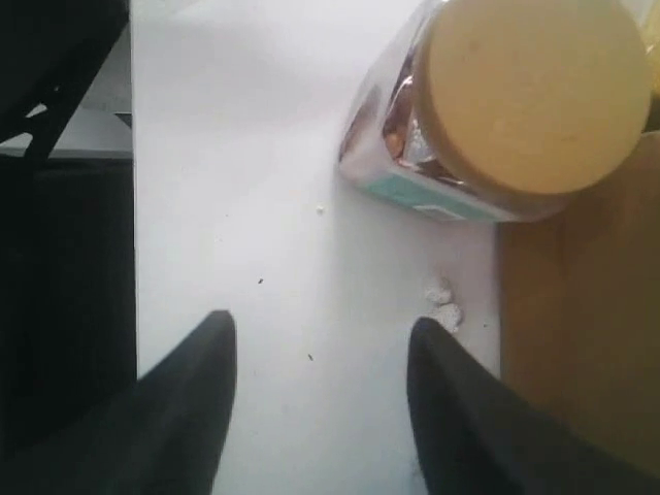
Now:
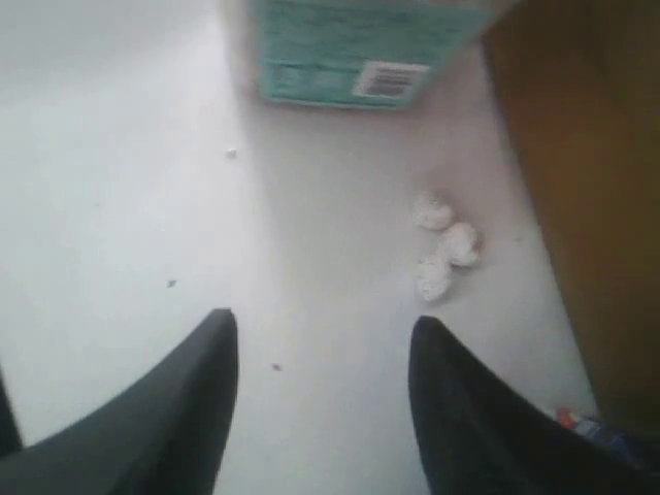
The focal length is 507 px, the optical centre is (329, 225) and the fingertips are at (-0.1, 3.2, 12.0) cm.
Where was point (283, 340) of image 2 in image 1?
[319, 340]
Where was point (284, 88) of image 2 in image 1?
[375, 190]
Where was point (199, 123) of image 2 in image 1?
[305, 185]
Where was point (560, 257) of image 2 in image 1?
[508, 345]
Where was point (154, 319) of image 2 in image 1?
[242, 300]
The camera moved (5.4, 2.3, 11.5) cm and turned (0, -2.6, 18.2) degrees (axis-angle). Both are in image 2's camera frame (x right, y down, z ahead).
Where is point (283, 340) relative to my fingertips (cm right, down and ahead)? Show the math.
Match in image 1: (319, 340)
Lens distortion: small
Corrected for the turn = (319, 340) rotated by (0, 2.6, -18.2) degrees = (378, 334)
Parallax in x = 378 - 283 = 95 px
Pixels from centre = 378 - 329 = 49 px
Depth = (focal length * move right - pixels from centre * move ahead) / parallax = (507 * 5.4 - 49 * 11.5) / 95 = (2737.8 - 563.5) / 95 = 2174.3 / 95 = 22.9 cm
Right of the camera = (x - centre x) * depth / focal length = (283 - 329) * 22.9 / 507 = -2.1 cm
Down from the camera = (y - centre y) * depth / focal length = (340 - 225) * 22.9 / 507 = 5.2 cm
Offset = (right, down, depth) - fingertips = (-2.1, 5.2, 22.9) - (-0.1, 3.2, 12.0) = (-2.0, 2.0, 10.9) cm
Between the fingers? no
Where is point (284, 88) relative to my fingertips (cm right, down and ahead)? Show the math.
Match in image 1: (375, 190)
Lens distortion: small
Corrected for the turn = (375, 190) rotated by (0, 2.6, -18.2) degrees = (385, 174)
Parallax in x = 385 - 284 = 101 px
Pixels from centre = 385 - 329 = 56 px
Depth = (focal length * move right - pixels from centre * move ahead) / parallax = (507 * 5.4 - 56 * 11.5) / 101 = (2737.8 - 644) / 101 = 2093.8 / 101 = 20.7 cm
Right of the camera = (x - centre x) * depth / focal length = (284 - 329) * 20.7 / 507 = -1.8 cm
Down from the camera = (y - centre y) * depth / focal length = (88 - 225) * 20.7 / 507 = -5.6 cm
Offset = (right, down, depth) - fingertips = (-1.8, -5.6, 20.7) - (-0.1, 3.2, 12.0) = (-1.7, -8.8, 8.7) cm
Between the fingers? no
